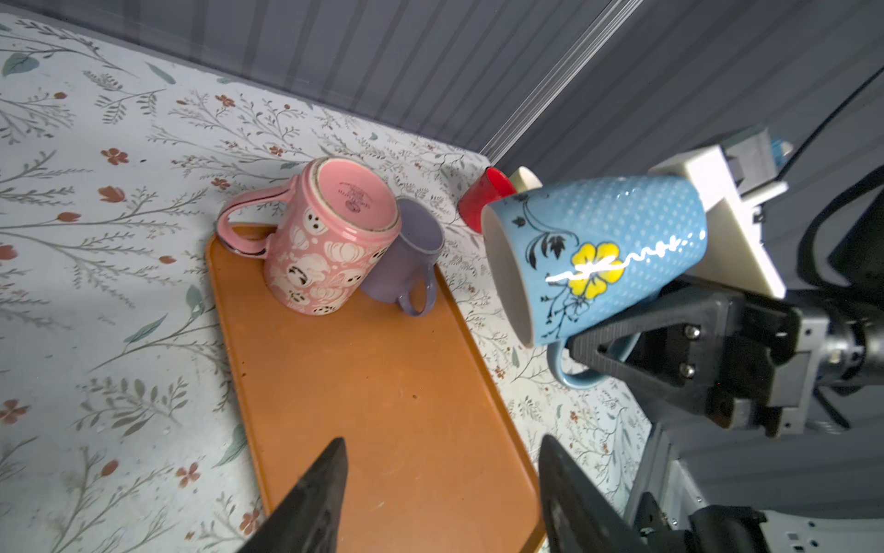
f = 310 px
The gripper should point straight at the blue dotted mug seen at (597, 258). How far must it move in each in-plane direction? No need to be exact. Reply in plain English.
I'd say 7 centimetres right and 3 centimetres up.
Does the pink mug seen at (329, 240) lie left or right of the jaws? Reply in plain English.
From what I can see, left.
Is the orange tray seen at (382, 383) at a distance of less than 49 centimetres from the tips of the gripper fingers? Write 1 for yes and 0 for no.
1
Side of the purple mug seen at (411, 258) with respect to the end effector: left or right? Reply in plain English.
It's left for the purple mug seen at (411, 258).
